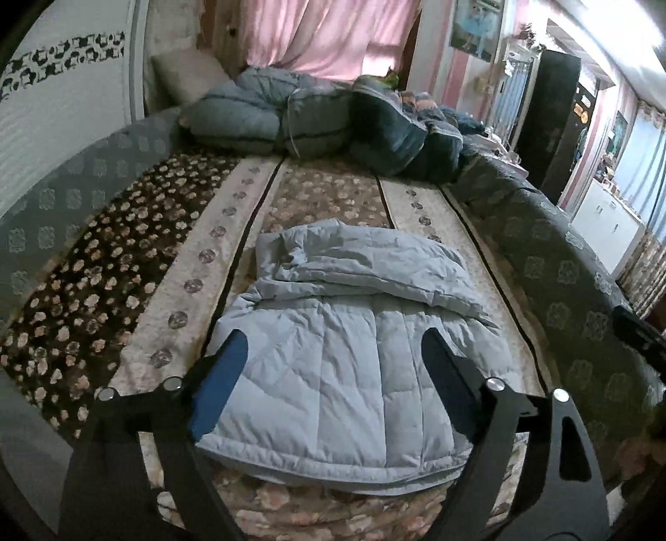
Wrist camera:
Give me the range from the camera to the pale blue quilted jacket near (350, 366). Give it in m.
0.373 m
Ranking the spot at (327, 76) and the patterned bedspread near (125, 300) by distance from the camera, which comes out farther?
The spot at (327, 76)
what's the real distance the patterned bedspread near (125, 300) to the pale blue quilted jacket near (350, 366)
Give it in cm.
51.5 cm
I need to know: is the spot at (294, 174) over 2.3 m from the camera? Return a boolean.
False
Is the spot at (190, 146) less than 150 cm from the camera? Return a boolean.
True
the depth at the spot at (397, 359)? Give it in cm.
40.1 cm
